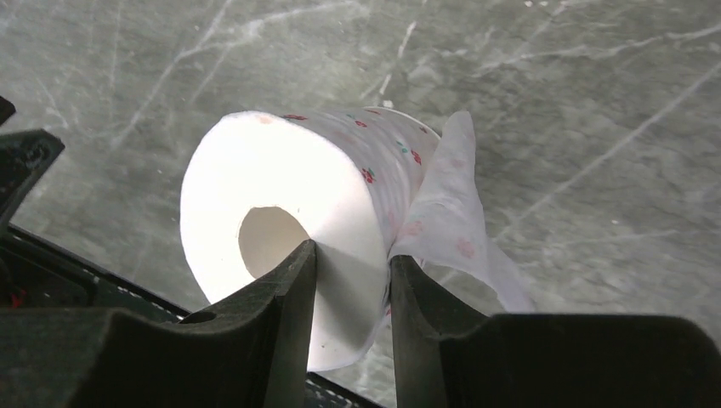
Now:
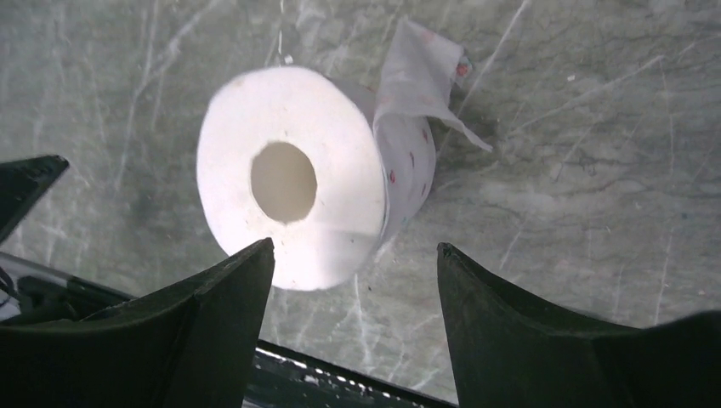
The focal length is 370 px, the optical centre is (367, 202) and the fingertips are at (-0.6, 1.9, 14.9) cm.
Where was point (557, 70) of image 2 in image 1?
[608, 212]
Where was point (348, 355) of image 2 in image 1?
[346, 375]
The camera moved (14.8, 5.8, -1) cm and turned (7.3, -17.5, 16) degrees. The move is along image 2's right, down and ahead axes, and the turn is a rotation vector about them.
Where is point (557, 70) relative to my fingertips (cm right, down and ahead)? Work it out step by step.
In image 1: (608, 212)
Lens distortion: small
With the camera's turn undone = (608, 212) rotated by (-7.3, 17.5, -16) degrees = (813, 162)
Parallax in x = 813 - 557 = 256 px
Pixels from centre = 813 - 367 = 446 px
Depth = (focal length × move right - pixels from centre × move ahead) / parallax = (370 × 14.8 - 446 × (-1)) / 256 = (5476 - (-446)) / 256 = 5922 / 256 = 23.1 cm
Right of the camera = (x - centre x) × depth / focal length = (557 - 367) × 23.1 / 370 = 11.9 cm
Down from the camera = (y - centre y) × depth / focal length = (70 - 202) × 23.1 / 370 = -8.2 cm
Offset = (right, down, depth) - fingertips = (11.9, -8.2, 23.1) - (-0.6, 1.9, 14.9) = (12.5, -10.1, 8.2) cm
If I closed now, would that point be between the fingertips? no
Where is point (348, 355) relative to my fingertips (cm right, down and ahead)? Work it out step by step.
In image 1: (346, 375)
Lens distortion: small
With the camera's turn undone = (346, 375) rotated by (-7.3, 17.5, -16) degrees = (526, 429)
Parallax in x = 526 - 348 = 178 px
Pixels from centre = 526 - 367 = 159 px
Depth = (focal length × move right - pixels from centre × move ahead) / parallax = (370 × 14.8 - 159 × (-1)) / 178 = (5476 - (-159)) / 178 = 5635 / 178 = 31.7 cm
Right of the camera = (x - centre x) × depth / focal length = (348 - 367) × 31.7 / 370 = -1.6 cm
Down from the camera = (y - centre y) × depth / focal length = (355 - 202) × 31.7 / 370 = 13.1 cm
Offset = (right, down, depth) - fingertips = (-1.6, 13.1, 31.7) - (-0.6, 1.9, 14.9) = (-1.0, 11.2, 16.8) cm
If I closed now, would that point be between the fingertips? no
